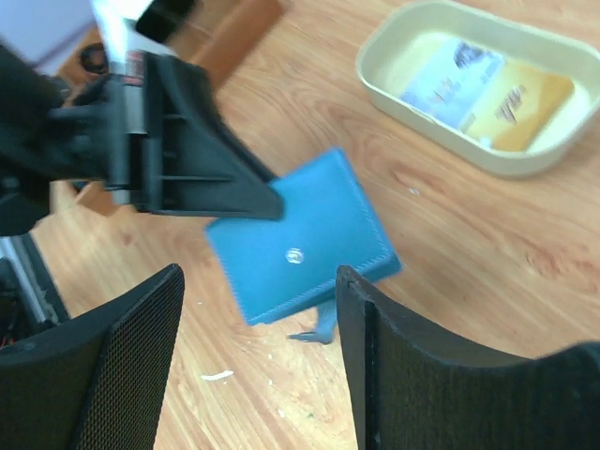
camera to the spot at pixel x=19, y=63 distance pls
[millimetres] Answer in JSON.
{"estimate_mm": 231}
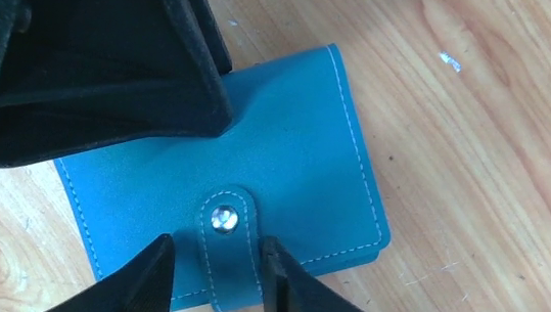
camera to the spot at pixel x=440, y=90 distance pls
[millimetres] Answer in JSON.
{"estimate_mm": 169}
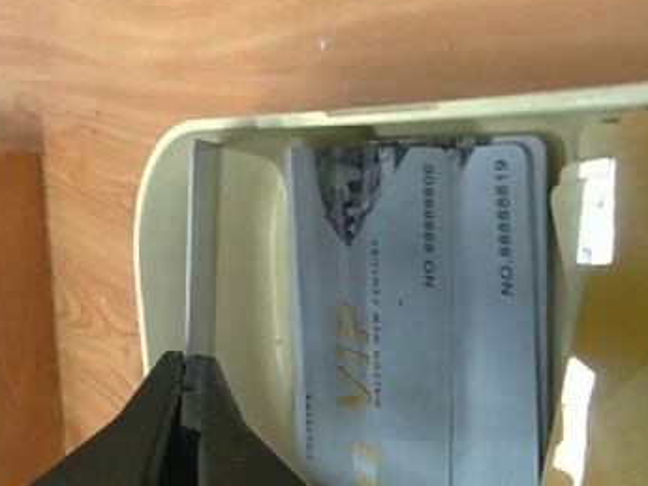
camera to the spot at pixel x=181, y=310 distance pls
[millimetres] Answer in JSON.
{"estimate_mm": 206}
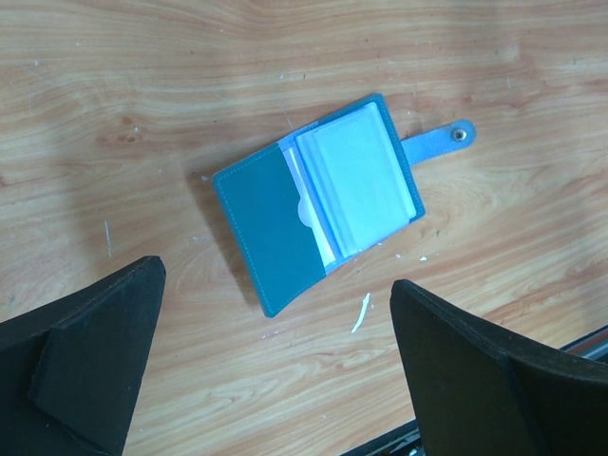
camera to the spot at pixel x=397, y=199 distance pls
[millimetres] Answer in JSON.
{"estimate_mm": 321}
